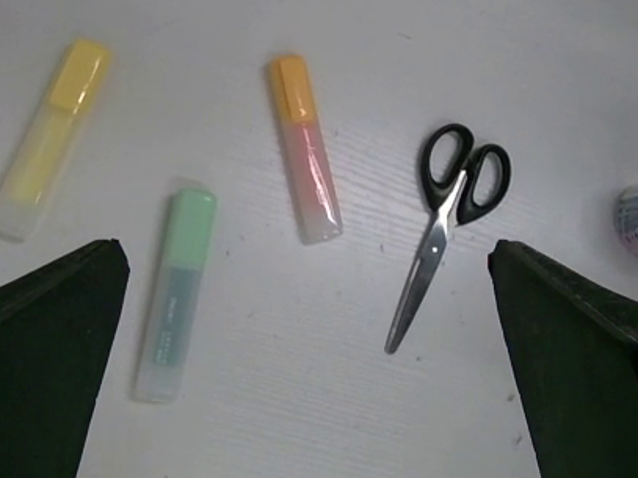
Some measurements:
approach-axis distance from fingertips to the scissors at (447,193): 17.0 cm.
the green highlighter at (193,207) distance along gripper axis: 12.9 cm.
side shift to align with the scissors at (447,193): Right: 8.3 cm.
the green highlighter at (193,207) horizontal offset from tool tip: Left: 7.2 cm.
